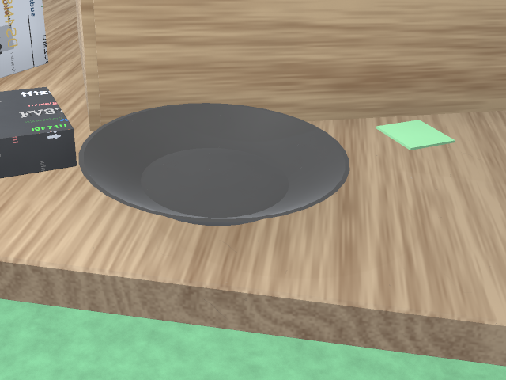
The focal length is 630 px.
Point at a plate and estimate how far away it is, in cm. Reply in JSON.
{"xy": [213, 163], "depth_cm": 44.8}
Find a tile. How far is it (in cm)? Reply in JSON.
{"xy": [415, 134], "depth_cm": 52.0}
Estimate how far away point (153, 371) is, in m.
1.533
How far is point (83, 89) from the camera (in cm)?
57.5
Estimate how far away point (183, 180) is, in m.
0.424
